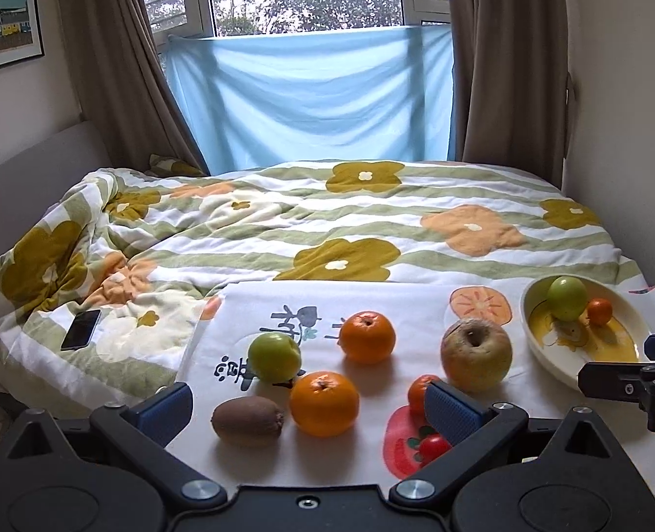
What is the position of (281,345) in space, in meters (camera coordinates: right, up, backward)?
(-0.044, -0.076, -0.342)

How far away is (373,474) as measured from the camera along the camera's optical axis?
0.27 meters

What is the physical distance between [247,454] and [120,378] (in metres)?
0.45

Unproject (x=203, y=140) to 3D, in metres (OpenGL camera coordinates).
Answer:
(-0.599, 0.631, -1.656)

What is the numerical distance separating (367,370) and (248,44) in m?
1.57

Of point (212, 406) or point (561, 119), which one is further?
point (561, 119)

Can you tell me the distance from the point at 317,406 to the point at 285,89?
1.55m

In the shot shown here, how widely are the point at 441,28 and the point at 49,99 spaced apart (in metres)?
1.74

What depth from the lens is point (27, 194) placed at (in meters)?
0.96

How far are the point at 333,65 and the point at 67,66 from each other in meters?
1.26

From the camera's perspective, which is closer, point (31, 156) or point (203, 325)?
point (203, 325)

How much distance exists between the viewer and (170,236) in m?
1.07

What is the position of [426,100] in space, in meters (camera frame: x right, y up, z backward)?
(0.457, 0.766, -1.513)

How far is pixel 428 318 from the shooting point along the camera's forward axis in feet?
1.38

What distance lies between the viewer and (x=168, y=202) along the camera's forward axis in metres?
1.18

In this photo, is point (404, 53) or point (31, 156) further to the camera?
point (404, 53)

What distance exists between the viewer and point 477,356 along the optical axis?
29.9cm

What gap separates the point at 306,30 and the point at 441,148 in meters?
0.83

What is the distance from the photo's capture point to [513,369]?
0.34 m

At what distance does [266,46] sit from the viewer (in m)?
1.41

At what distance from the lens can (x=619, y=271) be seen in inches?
28.55

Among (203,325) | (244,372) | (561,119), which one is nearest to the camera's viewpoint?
(244,372)

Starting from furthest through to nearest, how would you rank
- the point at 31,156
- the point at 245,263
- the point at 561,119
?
the point at 561,119, the point at 31,156, the point at 245,263
